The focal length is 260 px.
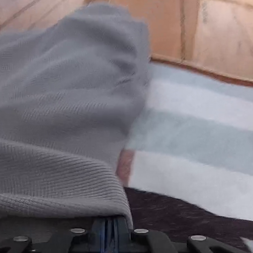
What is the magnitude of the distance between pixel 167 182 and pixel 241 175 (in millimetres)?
76

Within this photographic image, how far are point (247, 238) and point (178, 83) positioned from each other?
20.6cm

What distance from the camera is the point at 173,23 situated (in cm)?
48.4

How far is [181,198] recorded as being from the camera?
205 millimetres

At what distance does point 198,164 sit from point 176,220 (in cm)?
6.5

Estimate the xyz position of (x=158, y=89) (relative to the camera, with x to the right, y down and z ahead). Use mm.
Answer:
(39, -45, 314)

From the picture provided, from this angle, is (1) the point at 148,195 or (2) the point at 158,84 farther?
(2) the point at 158,84

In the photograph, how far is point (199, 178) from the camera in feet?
0.731

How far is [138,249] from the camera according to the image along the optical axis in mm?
90

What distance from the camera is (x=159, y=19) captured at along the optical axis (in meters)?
0.494

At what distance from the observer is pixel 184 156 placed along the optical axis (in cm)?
24.0

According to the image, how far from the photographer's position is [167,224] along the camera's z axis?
0.612ft

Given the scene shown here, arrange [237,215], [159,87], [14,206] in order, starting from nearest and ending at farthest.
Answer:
[14,206] < [237,215] < [159,87]

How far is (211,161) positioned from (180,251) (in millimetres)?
168

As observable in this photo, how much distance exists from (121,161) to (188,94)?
0.133 meters

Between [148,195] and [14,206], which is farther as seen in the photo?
[148,195]

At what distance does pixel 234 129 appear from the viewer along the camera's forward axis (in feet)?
0.898

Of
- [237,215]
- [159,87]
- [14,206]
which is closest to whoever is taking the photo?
[14,206]

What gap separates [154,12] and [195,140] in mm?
371

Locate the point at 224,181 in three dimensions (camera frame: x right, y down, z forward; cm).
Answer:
(8.9, 4.7, 22.3)

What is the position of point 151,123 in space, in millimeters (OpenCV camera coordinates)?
(26, -4, 271)

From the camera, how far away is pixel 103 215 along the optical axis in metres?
0.135
